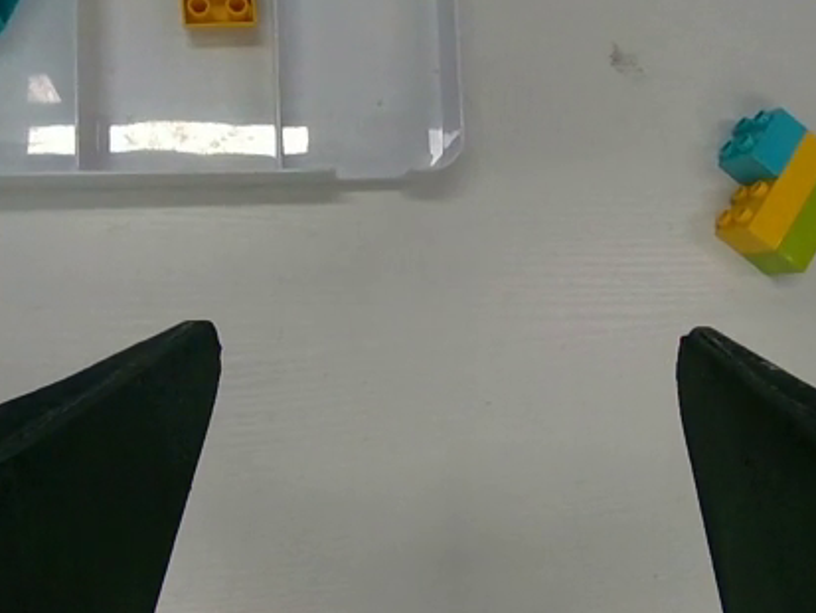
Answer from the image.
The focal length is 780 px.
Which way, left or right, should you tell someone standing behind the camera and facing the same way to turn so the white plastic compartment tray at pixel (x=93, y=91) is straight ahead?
left

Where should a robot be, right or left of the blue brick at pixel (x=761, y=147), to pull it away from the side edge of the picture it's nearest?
left

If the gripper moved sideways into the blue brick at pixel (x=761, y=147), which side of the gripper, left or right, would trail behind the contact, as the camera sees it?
left

